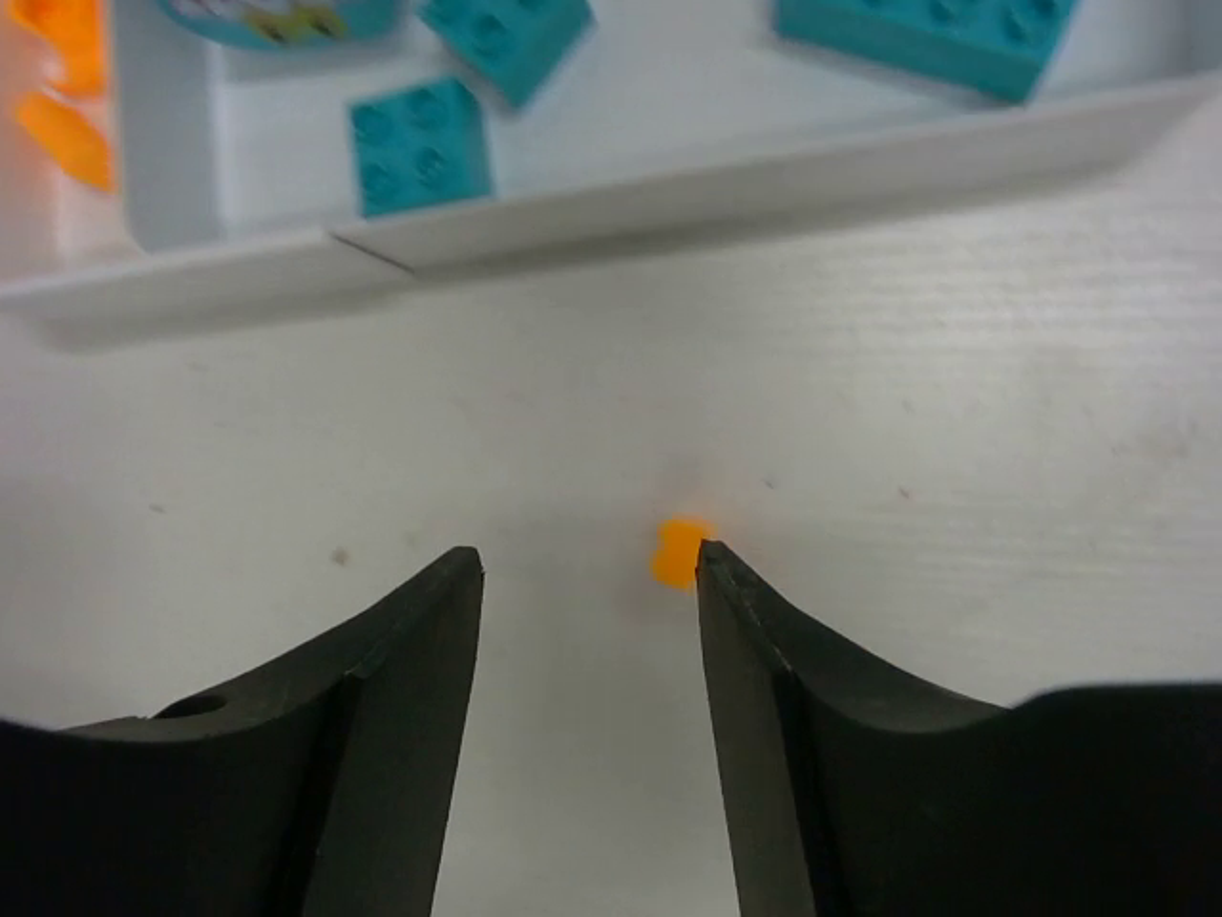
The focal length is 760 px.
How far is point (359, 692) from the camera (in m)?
0.081
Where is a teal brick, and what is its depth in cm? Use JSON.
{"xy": [417, 138], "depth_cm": 19.2}
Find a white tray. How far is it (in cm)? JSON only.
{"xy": [680, 119], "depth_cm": 19.6}
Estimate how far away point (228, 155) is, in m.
0.230
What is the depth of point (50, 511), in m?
0.255
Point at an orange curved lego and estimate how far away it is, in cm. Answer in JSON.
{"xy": [52, 123], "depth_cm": 23.4}
